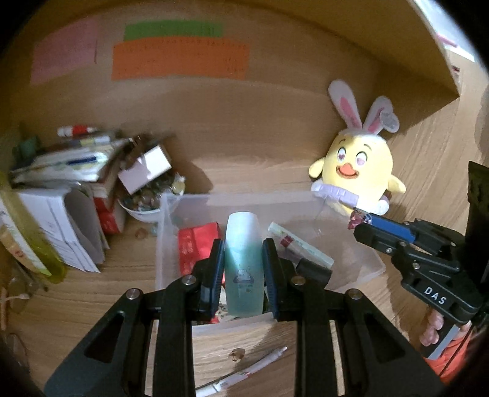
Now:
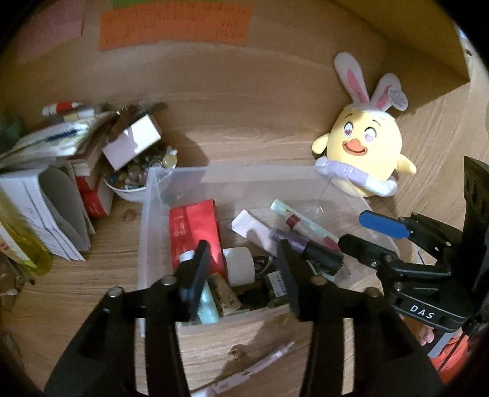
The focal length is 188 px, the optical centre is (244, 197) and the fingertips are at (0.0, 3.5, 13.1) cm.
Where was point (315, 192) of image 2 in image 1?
[310, 214]
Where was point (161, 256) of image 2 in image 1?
[171, 271]
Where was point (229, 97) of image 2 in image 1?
[232, 128]
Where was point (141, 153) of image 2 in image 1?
[153, 180]
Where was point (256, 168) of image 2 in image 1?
[256, 193]
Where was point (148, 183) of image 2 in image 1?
[162, 207]
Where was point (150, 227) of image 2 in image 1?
[164, 245]
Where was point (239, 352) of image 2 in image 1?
[238, 354]
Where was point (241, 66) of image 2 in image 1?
[242, 99]
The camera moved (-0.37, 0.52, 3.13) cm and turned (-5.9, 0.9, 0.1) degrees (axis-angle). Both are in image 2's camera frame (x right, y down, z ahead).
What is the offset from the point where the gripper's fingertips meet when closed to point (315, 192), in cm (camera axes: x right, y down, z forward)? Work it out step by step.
Match in image 1: (310, 214)
Lens distortion: too large to triangulate
Estimated depth ~ 28.6 cm
Right of the camera ~ 11.4 cm
Down from the camera ~ -0.8 cm
Offset = (right, down, depth) - fingertips = (11.4, -0.8, 28.6) - (0.0, 3.5, 13.1) = (11.4, -4.3, 15.5) cm
If I closed now, would that point be between the fingertips? no
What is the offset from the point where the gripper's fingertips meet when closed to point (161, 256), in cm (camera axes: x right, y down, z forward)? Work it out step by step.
Match in image 1: (171, 271)
Lens distortion: too large to triangulate
Estimated depth ~ 16.1 cm
Right of the camera ~ -7.9 cm
Down from the camera ~ 5.7 cm
Offset = (right, down, depth) - fingertips = (-7.9, 5.7, 16.1) - (0.0, 3.5, 13.1) = (-7.9, 2.2, 3.0) cm
If I closed now, would that point be between the fingertips? no
